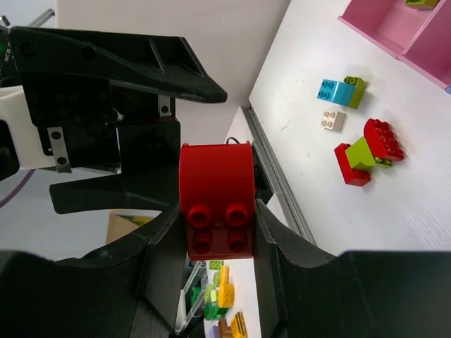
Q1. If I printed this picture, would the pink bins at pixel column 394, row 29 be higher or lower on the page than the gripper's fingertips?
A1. higher

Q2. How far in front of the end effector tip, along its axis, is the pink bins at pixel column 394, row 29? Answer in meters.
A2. 0.33 m

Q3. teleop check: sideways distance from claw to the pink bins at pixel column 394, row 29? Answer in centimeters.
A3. right 24 cm

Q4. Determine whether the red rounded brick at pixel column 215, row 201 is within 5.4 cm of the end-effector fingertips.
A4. yes

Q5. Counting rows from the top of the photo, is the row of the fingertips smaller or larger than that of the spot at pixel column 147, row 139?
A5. larger

